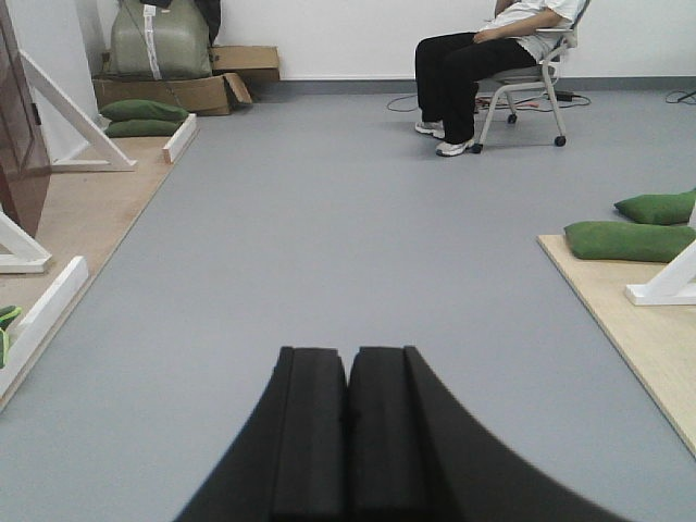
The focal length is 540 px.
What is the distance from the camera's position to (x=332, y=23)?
3.830 m

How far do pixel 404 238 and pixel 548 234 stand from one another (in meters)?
0.558

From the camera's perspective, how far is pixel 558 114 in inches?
115.85

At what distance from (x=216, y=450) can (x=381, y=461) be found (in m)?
1.202

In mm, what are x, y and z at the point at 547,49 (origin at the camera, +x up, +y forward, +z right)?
(992, 2771, 1028)

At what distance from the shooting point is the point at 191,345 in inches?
59.78

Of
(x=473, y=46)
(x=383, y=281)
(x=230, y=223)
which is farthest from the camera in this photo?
(x=473, y=46)

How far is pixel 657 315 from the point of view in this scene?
1606mm

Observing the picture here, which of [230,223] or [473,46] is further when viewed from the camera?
[473,46]

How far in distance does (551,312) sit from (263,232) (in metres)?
1.093

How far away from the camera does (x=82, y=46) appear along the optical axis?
2989 millimetres

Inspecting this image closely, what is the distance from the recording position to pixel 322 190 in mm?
2478

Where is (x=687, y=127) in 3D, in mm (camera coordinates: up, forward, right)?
(703, 3299, 2078)

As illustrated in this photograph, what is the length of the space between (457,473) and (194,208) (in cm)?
233.6

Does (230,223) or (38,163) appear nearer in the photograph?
(230,223)

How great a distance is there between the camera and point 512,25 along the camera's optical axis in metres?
2.713

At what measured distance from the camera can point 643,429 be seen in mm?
1240

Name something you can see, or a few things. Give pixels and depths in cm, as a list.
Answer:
- seated person [489, 49]: 267.3 cm
